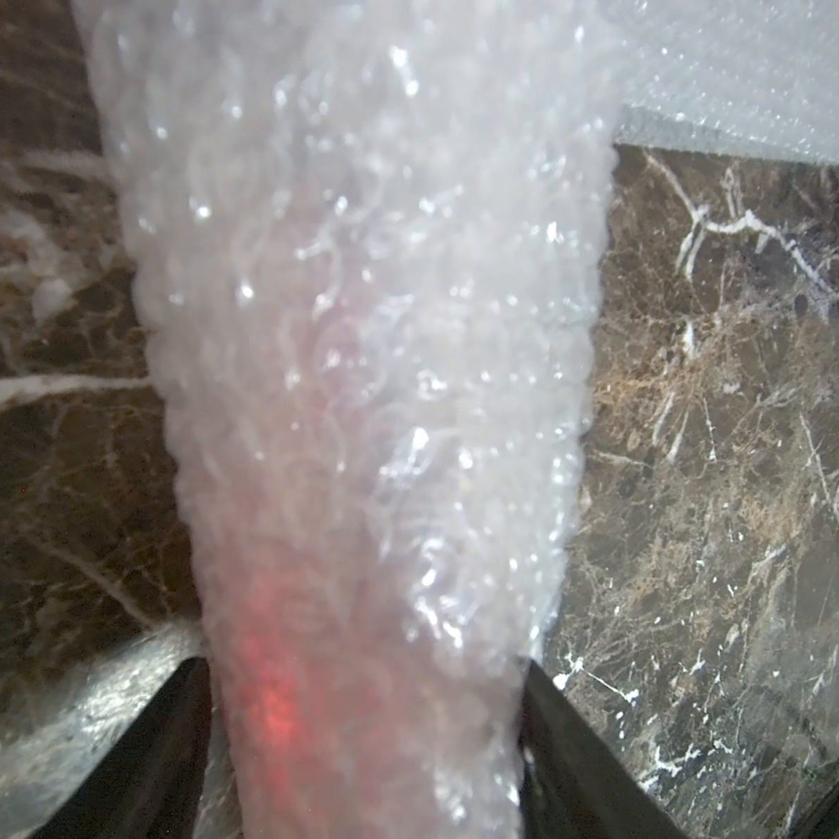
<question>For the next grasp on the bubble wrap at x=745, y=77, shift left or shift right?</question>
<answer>right</answer>
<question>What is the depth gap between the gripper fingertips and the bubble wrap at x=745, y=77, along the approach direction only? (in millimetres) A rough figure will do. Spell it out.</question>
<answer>one hundred seventy-five millimetres</answer>
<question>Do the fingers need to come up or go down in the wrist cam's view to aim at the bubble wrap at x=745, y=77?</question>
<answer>up</answer>
